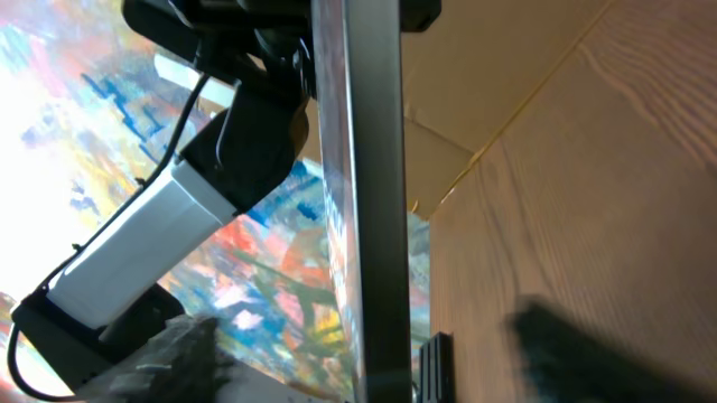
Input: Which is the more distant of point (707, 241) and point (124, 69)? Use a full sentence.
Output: From the camera's viewpoint, the farther of point (707, 241) and point (124, 69) is point (124, 69).
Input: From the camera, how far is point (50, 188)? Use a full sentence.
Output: From the viewpoint of this photo, point (50, 188) is 1.063 meters away.
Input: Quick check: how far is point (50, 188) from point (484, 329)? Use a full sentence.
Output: The 3D distance between point (50, 188) and point (484, 329) comes to 1.234 meters.
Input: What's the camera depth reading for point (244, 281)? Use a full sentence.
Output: Point (244, 281) is at a depth of 1.212 meters.
